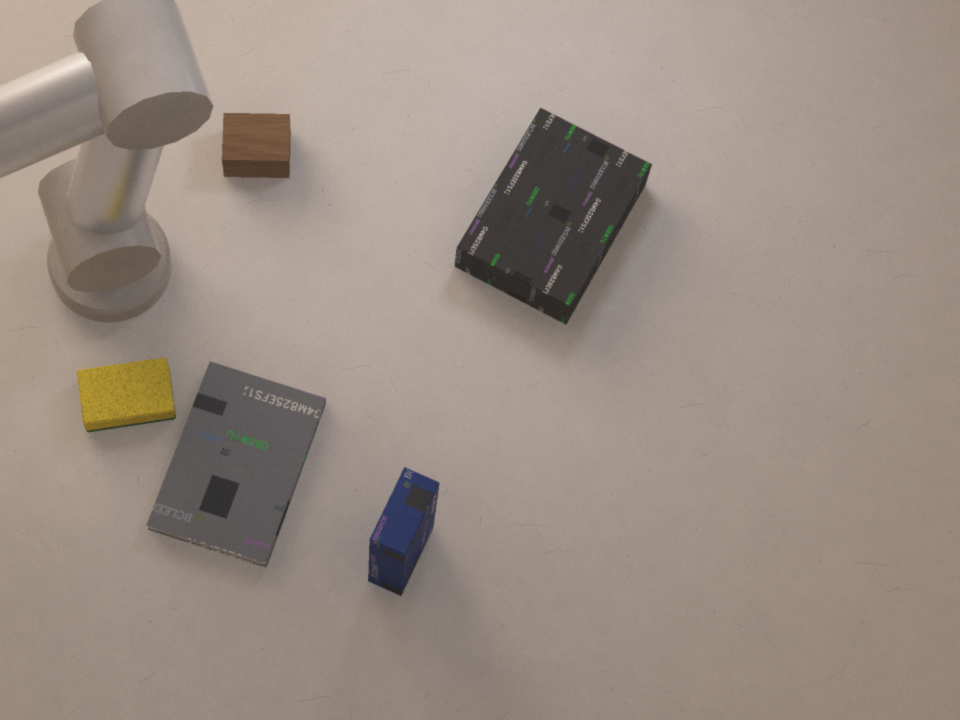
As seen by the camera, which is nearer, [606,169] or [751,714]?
[751,714]

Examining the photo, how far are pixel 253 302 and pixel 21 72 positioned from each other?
416mm

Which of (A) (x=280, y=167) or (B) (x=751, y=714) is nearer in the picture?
(B) (x=751, y=714)

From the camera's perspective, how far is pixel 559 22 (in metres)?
2.60

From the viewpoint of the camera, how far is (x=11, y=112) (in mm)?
2039

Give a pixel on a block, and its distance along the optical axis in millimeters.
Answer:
[256, 145], 2468 millimeters

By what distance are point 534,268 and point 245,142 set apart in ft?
1.24

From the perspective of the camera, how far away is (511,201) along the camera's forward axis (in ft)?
8.03

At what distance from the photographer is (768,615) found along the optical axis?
2353 millimetres

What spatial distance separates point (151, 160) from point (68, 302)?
0.32m

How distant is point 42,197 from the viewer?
7.632 feet

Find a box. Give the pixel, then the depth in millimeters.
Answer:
[552, 215], 2445 millimeters

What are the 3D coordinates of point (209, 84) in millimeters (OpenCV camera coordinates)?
(-331, -337, 2545)

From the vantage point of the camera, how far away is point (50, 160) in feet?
8.19

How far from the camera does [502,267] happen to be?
7.935 feet

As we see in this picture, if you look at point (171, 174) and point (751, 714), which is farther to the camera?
point (171, 174)

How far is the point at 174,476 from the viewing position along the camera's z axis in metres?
2.35

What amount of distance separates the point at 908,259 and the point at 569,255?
42.4cm

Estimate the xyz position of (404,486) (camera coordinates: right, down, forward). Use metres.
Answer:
(-0.080, 0.133, 2.195)
